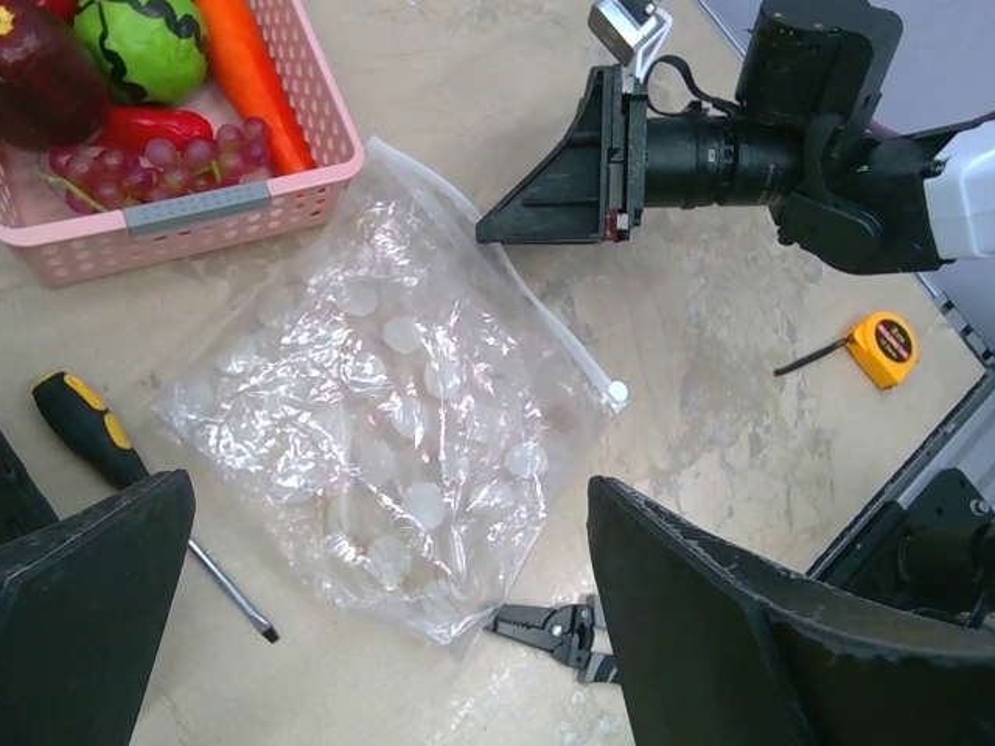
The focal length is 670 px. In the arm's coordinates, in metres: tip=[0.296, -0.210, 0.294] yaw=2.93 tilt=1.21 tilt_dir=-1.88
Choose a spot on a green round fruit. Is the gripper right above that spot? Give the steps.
Green round fruit: pixel (143, 34)
Where the gripper would land: (289, 576)
Offset right in the picture ≈ -0.115 m
Offset up in the picture ≈ 0.303 m
Picture right, in the arm's axes = (cos(yaw), sin(yaw)) = (cos(2.93), sin(2.93)) = (-0.978, 0.210)
Picture up, in the arm's axes = (-sin(yaw), cos(yaw)) = (-0.210, -0.978)
Move = offset right × picture right + offset up × picture up = -0.115 × (-0.978, 0.210) + 0.303 × (-0.210, -0.978) = (0.049, -0.320) m
New position = tip + move = (0.296, -0.210) + (0.049, -0.320) = (0.345, -0.530) m
Length of the move = √(0.049² + (-0.320)²) = 0.324 m
Lined up (within 0.02 m)? 0.324 ≥ 0.02, so no
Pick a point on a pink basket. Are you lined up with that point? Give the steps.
Pink basket: pixel (75, 247)
Where the gripper would land: (289, 576)
Offset right in the picture ≈ -0.136 m
Offset up in the picture ≈ 0.169 m
Picture right, in the arm's axes = (cos(yaw), sin(yaw)) = (cos(2.93), sin(2.93)) = (-0.978, 0.210)
Picture up, in the arm's axes = (-sin(yaw), cos(yaw)) = (-0.210, -0.978)
Move = offset right × picture right + offset up × picture up = -0.136 × (-0.978, 0.210) + 0.169 × (-0.210, -0.978) = (0.098, -0.194) m
New position = tip + move = (0.296, -0.210) + (0.098, -0.194) = (0.394, -0.404) m
Length of the move = √(0.098² + (-0.194)²) = 0.217 m
Lined up (within 0.02 m)? 0.217 ≥ 0.02, so no
